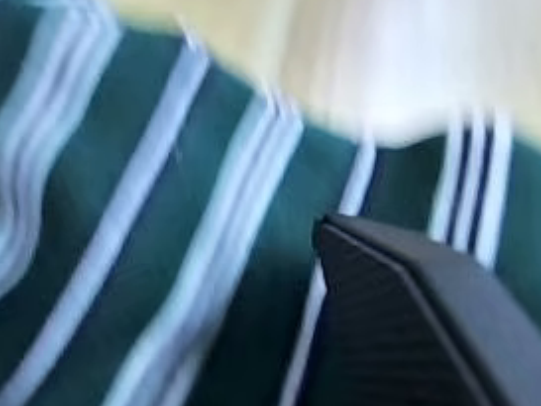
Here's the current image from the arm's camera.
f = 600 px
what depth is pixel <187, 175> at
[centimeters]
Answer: 12.6 centimeters
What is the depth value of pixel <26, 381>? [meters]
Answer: 0.097 meters
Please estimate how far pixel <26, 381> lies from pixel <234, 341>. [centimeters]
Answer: 3.7 centimeters
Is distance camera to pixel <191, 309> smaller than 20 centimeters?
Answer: Yep
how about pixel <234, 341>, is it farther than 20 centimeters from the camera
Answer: Nope
